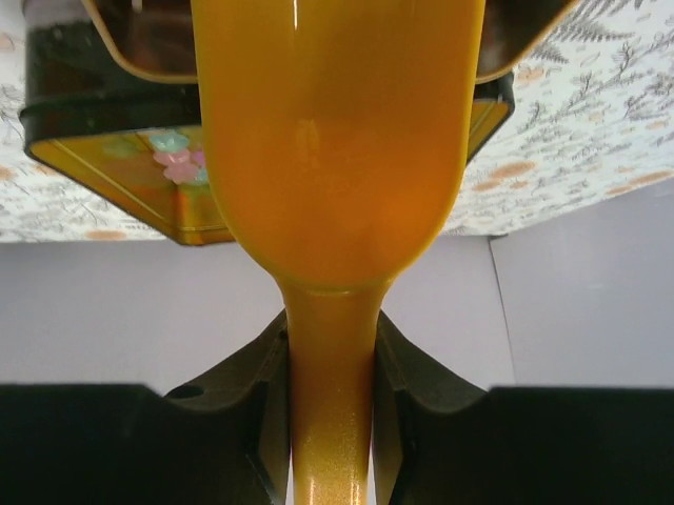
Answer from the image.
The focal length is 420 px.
depth order the surface at <412, 458> vs the orange scoop at <337, 138> - farther - the orange scoop at <337, 138>
the surface at <273, 222> vs the surface at <569, 16> farther - the surface at <569, 16>
the surface at <381, 317> ↔ the orange scoop at <337, 138> distance - 5.8 centimeters
less depth (the surface at <335, 93> vs the surface at <381, 317>) - the surface at <335, 93>
viewer distance to the surface at <140, 29> - 10.5 centimeters
the surface at <264, 67> depth from viewpoint - 8.1 centimeters
